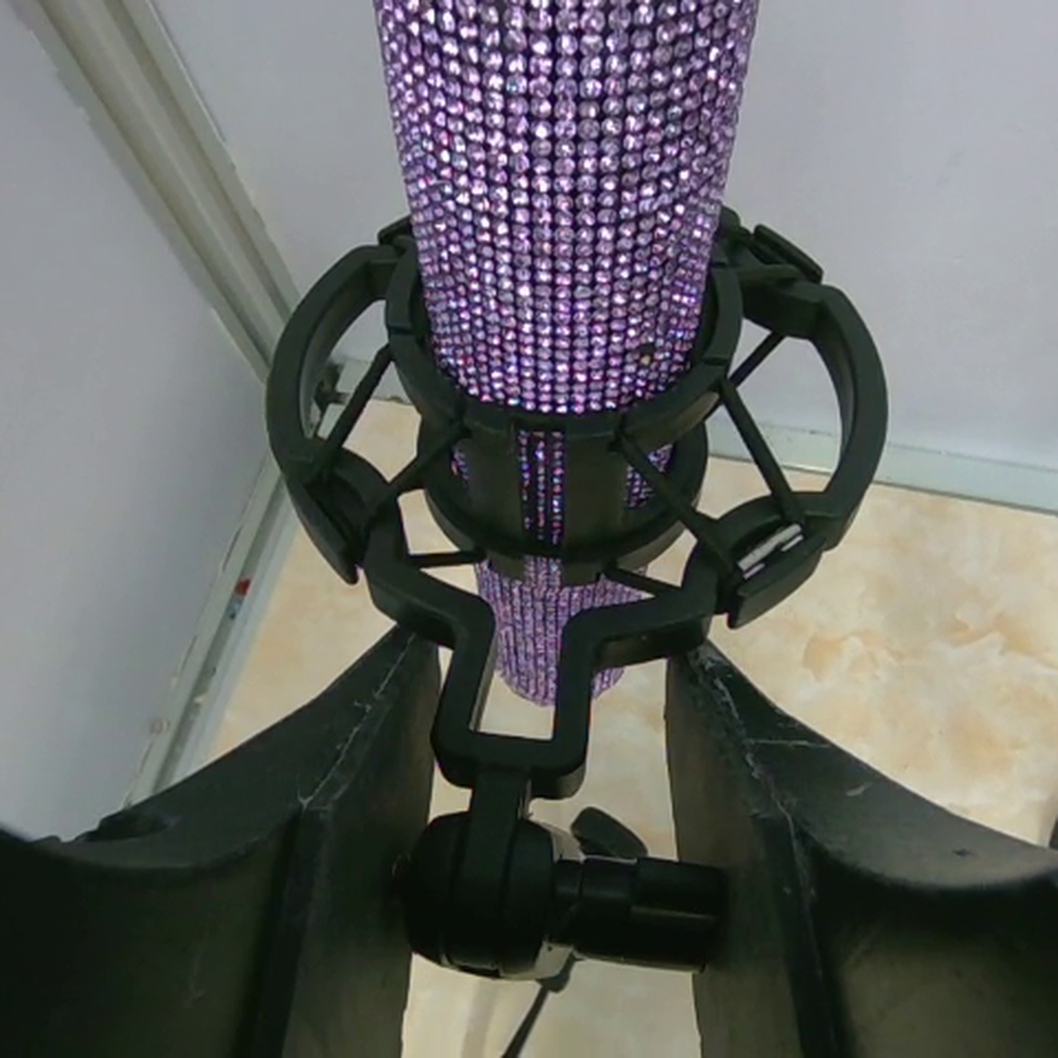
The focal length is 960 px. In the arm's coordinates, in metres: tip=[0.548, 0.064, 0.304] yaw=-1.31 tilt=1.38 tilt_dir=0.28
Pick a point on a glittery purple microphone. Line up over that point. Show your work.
Glittery purple microphone: at (560, 98)
Where the gripper would land: (612, 904)
Offset right in the picture ~ 0.009 m, after correcting for the viewing angle (in raw pixels, the point is left of the landing spot)
Offset up in the picture ~ 0.026 m
Picture right, in the arm's axes = (cos(yaw), sin(yaw)) = (cos(-1.31), sin(-1.31)) = (0.258, -0.966)
Picture up, in the arm's axes = (-sin(yaw), cos(yaw)) = (0.966, 0.258)
Move = offset right * picture right + offset up * picture up = 0.009 * (0.258, -0.966) + 0.026 * (0.966, 0.258) = (0.027, -0.002) m
Target = tip + move = (0.548, 0.064) + (0.027, -0.002) = (0.575, 0.062) m
Distance to move = sqrt(0.027**2 + (-0.002)**2) = 0.027 m
Lined up before the move (within 0.02 m)? 0.027 >= 0.02, so no
